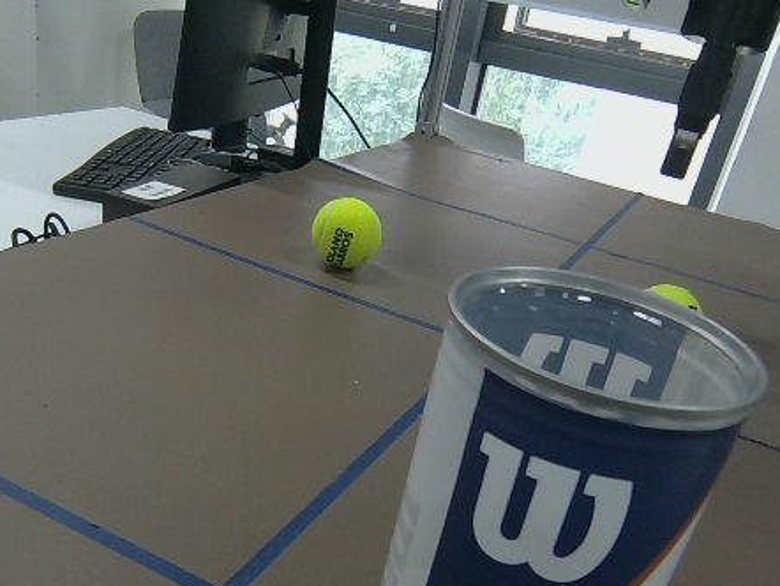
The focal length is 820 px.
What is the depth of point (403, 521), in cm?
22.7
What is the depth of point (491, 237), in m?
0.986
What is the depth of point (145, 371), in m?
0.578
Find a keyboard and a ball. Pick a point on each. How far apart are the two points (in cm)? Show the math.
Keyboard: at (142, 152), depth ≈ 139.0 cm
Ball: at (346, 225), depth ≈ 78.6 cm
Difference in the image plane ≈ 42.0 cm
Depth difference = 139.0 - 78.6 = 60.4 cm
Straight-line distance = sqrt(difference in the image plane^2 + depth difference^2) = sqrt(42.0^2 + 60.4^2) = 73.6 cm
